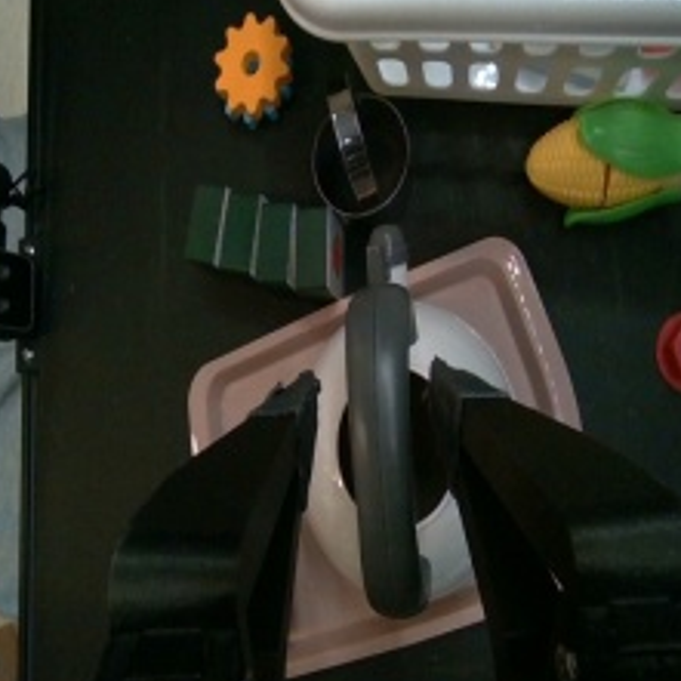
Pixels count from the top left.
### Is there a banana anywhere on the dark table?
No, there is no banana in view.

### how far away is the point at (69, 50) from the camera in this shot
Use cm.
34.5 centimeters

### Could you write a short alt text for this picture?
A gripper hovers over a dark-handled white pot on a pink tray, with a toy corn cob, a gear and a basket nearby on a black table.

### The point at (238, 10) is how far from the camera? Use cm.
31.4 centimeters

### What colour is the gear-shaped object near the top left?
The gear-shaped object is orange.

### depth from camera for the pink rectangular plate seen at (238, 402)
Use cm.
29.0 centimeters

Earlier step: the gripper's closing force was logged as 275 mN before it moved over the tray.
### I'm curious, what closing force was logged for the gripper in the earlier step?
The logged closing force was 275 mN.

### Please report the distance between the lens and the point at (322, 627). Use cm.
26.6 centimeters

